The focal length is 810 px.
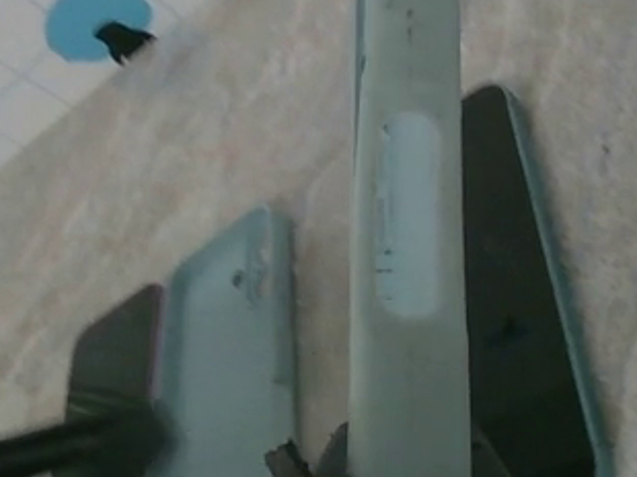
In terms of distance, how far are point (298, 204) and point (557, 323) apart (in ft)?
0.501

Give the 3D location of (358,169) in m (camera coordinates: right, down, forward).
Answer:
(0.004, -0.007, 0.083)

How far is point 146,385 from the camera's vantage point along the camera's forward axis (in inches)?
13.98

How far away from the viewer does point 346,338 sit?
293 mm

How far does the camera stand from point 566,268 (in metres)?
0.235

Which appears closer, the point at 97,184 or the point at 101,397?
the point at 101,397

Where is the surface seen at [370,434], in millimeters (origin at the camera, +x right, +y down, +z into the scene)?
(5, 18, 75)

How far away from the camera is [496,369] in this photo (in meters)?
0.228

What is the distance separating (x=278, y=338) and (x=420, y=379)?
24.2 cm

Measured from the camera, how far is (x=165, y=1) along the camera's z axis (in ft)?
1.801

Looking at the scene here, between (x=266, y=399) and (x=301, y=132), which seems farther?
(x=301, y=132)

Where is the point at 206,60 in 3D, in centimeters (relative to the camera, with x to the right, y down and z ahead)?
(-6.6, -10.6, 47.8)

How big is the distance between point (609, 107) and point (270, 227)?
14.8 cm

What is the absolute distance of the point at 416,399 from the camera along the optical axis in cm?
7.5

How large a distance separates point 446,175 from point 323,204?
254 millimetres

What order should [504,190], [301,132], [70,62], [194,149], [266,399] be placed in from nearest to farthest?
1. [504,190]
2. [266,399]
3. [301,132]
4. [194,149]
5. [70,62]

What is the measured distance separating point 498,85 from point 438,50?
0.199 meters

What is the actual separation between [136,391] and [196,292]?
0.160ft

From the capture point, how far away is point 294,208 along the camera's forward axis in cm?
34.8

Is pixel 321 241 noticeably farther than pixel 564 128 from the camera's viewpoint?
Yes

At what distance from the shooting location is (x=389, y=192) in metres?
0.080

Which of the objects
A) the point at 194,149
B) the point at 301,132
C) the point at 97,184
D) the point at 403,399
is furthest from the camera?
the point at 97,184

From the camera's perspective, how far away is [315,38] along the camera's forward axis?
0.397 metres
